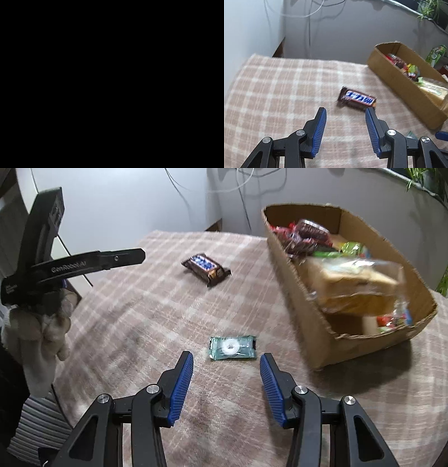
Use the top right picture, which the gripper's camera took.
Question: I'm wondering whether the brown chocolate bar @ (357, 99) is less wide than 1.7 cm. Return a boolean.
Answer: False

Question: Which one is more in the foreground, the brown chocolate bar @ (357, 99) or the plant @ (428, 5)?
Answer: The brown chocolate bar.

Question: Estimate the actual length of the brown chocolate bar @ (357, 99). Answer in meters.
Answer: 0.070 m.

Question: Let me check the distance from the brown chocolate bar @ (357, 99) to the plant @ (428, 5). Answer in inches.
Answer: 29.6 in.

